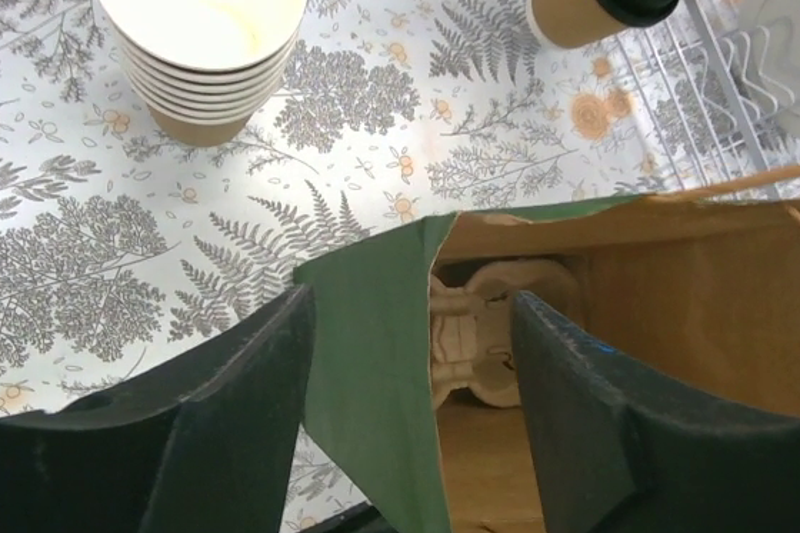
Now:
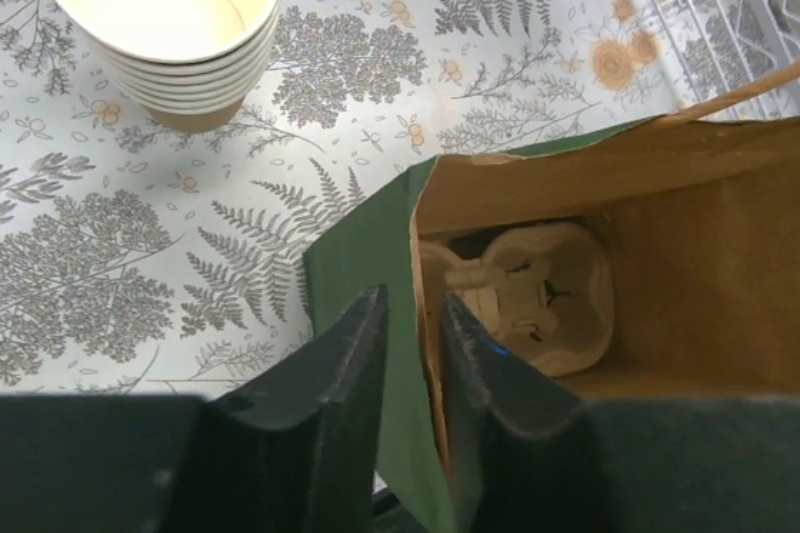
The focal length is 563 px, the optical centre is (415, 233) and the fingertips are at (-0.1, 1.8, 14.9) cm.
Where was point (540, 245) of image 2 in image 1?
[520, 278]
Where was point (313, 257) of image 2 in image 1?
[306, 275]
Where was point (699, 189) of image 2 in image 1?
[672, 244]
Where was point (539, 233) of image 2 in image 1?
[520, 268]
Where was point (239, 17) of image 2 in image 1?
[255, 42]
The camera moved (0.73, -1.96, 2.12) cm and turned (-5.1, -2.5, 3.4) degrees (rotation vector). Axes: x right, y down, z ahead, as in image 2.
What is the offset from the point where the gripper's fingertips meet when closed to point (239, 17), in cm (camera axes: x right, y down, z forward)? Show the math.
Match in image 1: (255, 42)
Lens distortion: small
Corrected for the turn = (255, 42) rotated by (5.1, 2.5, -3.4) degrees = (264, -4)
Shift in x = 264 − 239 = 25 px
Pixels from centre = 264 − 415 = -151 px
Depth = (focal length × move right − pixels from centre × move ahead) ÷ shift = (563 × 0.73 − (-151) × 2.12) ÷ 25 = (410.99 − (-320.12)) ÷ 25 = 731.11 ÷ 25 = 29.2 cm
Right of the camera ≈ -9.3 cm
Down from the camera ≈ -11.3 cm
From the fingertips = (right, down, depth) − fingertips = (-9.3, -11.3, 29.2) − (-0.1, 1.8, 14.9) = (-9.2, -13.1, 14.3) cm
Between the fingers? no
